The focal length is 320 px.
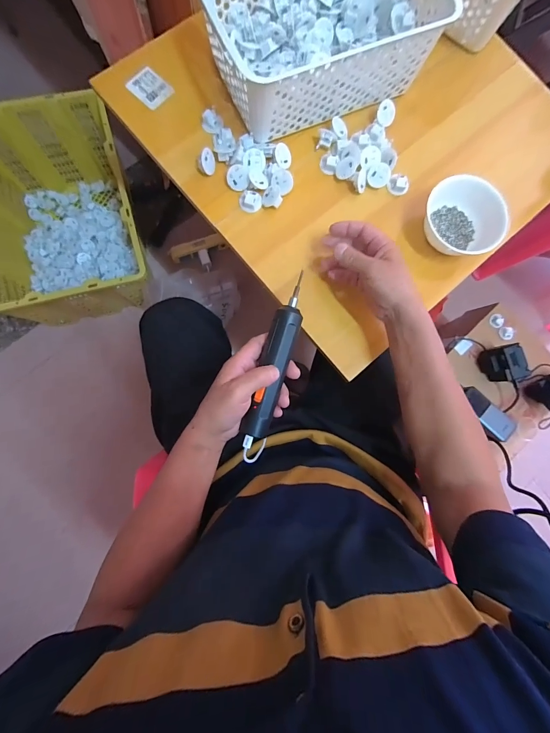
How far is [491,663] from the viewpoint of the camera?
7.50 inches

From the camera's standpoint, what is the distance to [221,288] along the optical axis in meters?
0.86

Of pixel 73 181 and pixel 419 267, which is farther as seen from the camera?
pixel 73 181

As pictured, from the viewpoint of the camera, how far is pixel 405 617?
22.2 centimetres

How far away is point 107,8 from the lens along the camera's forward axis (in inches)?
22.46

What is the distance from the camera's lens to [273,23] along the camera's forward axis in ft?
1.50

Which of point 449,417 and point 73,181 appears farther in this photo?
point 73,181

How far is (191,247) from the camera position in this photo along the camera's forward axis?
915mm

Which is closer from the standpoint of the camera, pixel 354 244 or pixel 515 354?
pixel 354 244

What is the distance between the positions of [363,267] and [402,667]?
1.190 feet

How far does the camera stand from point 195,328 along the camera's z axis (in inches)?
22.50

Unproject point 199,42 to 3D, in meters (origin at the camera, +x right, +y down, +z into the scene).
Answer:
(-0.118, -0.507, 0.499)

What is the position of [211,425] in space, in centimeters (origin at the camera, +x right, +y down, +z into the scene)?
(-7.2, 6.7, 36.2)

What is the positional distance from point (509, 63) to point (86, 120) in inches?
36.78

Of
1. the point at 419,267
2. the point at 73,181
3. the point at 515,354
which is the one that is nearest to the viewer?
the point at 419,267

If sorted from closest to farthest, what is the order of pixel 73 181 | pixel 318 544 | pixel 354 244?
pixel 318 544 < pixel 354 244 < pixel 73 181

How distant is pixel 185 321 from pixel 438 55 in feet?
2.06

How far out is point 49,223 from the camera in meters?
0.93

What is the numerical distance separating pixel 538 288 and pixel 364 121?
969 millimetres

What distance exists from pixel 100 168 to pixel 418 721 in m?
1.22

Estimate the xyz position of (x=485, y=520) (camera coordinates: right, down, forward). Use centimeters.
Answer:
(20.3, 14.9, 30.7)

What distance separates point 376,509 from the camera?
0.37m

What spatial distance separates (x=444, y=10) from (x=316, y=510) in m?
0.66
